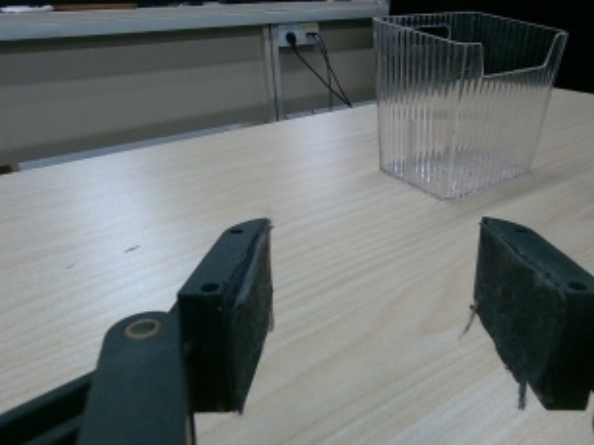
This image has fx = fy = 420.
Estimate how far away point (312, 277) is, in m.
0.222
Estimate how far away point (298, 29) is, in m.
1.549
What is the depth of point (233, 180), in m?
0.337
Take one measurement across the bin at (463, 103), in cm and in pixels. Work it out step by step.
Real size ~ 12.4 cm
Edges: (378, 105), (546, 105)
Apparent size = 546 - 378 = 168 px
